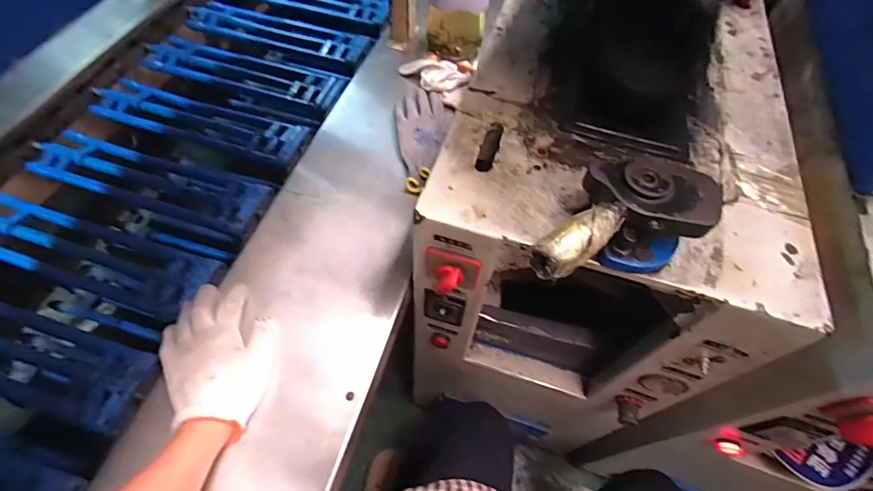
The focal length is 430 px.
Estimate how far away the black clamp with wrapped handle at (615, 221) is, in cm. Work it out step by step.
Endpoints: (529, 258), (723, 200)
Physical span: about 18.5 cm
Span in pixels = sqrt((723 - 529)^2 + (258 - 200)^2) = 202 px
Distance from the camera = focal length * physical span / span in pixels = 430 * 18.5 / 202 = 39.4 cm
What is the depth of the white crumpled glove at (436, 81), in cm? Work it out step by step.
Endpoints: (398, 67), (461, 97)
Physical span: about 12.4 cm
Span in pixels = sqrt((461 - 398)^2 + (97 - 67)^2) = 70 px
Distance from the camera = focal length * physical span / span in pixels = 430 * 12.4 / 70 = 76.2 cm
